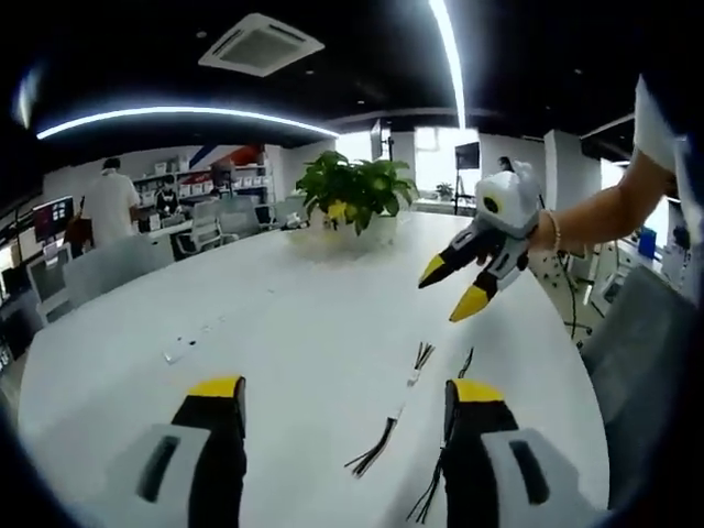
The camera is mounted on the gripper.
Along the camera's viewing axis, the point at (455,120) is 406.0 centimeters out.
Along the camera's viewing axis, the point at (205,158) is 442.5 centimeters out.
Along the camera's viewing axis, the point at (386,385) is 23.6 centimeters out.
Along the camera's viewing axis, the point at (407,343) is 30.6 centimeters out.
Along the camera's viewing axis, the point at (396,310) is 39.2 centimeters out.
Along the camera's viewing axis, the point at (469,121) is 391.9 centimeters out.
